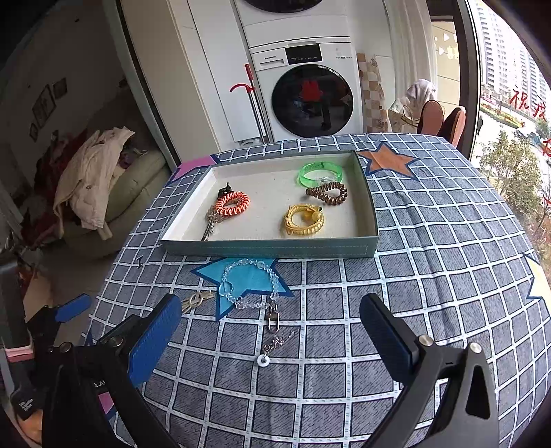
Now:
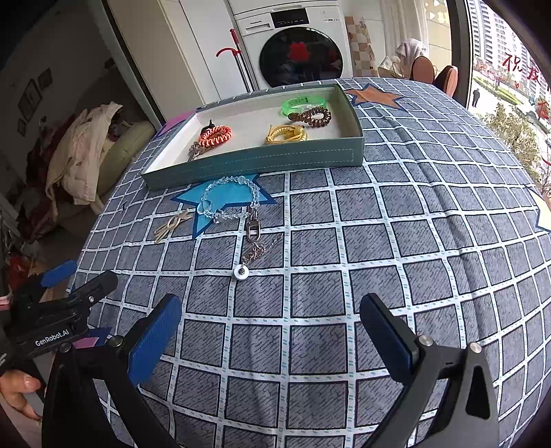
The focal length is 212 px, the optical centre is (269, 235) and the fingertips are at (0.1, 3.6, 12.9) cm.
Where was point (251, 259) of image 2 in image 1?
[271, 349]
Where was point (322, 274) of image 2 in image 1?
[330, 365]
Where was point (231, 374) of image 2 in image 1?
[253, 435]
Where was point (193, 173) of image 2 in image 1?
[212, 250]
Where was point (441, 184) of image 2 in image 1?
[442, 275]
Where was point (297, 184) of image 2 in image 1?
[313, 277]
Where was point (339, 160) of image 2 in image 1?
[352, 253]
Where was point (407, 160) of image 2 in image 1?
[415, 248]
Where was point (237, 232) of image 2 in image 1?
[258, 321]
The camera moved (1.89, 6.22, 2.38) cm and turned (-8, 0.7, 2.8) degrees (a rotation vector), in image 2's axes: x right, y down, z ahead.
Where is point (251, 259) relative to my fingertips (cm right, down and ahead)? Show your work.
In image 1: (271, 349)
Lens distortion: too large to triangulate
Depth by eye ≈ 17.1 cm
Right of the camera = (x − centre x) × depth ÷ focal length = (251 − 269) × 17.1 ÷ 212 = -1.5 cm
Down from the camera = (y − centre y) × depth ÷ focal length = (259 − 235) × 17.1 ÷ 212 = 1.9 cm
From the fingertips = (right, down, depth) − fingertips = (-1.5, 1.9, 17.1) − (0.1, 3.6, 12.9) = (-1.6, -1.7, 4.2) cm
Is that point where the fingertips would close? no
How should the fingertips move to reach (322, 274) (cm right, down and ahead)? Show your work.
In image 1: (330, 365)
Lens distortion: too large to triangulate
Depth by eye ≈ 14.9 cm
Right of the camera = (x − centre x) × depth ÷ focal length = (322 − 269) × 14.9 ÷ 212 = 3.7 cm
Down from the camera = (y − centre y) × depth ÷ focal length = (274 − 235) × 14.9 ÷ 212 = 2.7 cm
From the fingertips = (right, down, depth) − fingertips = (3.7, 2.7, 14.9) − (0.1, 3.6, 12.9) = (3.6, -0.9, 2.0) cm
Is that point where the fingertips would close? no
